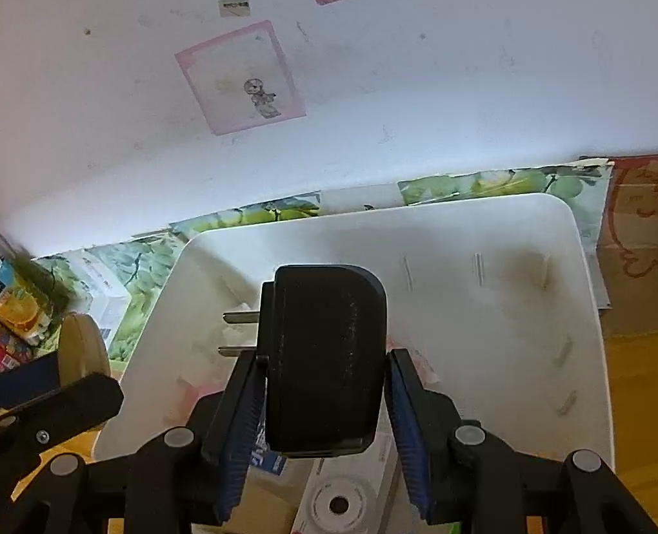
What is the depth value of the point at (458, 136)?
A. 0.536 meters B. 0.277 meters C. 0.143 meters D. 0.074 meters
B.
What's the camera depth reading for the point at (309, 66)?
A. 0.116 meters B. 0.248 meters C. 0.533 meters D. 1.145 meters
B.
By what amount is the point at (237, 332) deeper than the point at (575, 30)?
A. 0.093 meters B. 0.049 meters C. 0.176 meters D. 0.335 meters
C.
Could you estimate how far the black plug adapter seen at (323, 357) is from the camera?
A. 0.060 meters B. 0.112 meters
B.
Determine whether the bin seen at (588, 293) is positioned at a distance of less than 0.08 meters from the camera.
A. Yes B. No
B.
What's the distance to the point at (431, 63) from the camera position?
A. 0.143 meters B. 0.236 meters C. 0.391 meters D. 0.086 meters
B.
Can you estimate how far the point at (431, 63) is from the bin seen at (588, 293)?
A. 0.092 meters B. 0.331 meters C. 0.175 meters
C.
